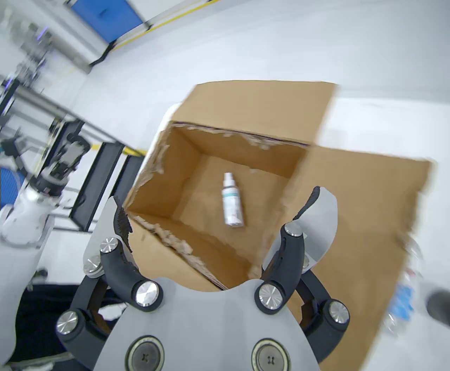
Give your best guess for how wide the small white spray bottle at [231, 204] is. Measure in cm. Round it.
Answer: 4 cm
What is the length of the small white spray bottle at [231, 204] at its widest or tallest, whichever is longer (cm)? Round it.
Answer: 13 cm
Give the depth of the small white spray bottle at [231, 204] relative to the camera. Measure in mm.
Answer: 376 mm
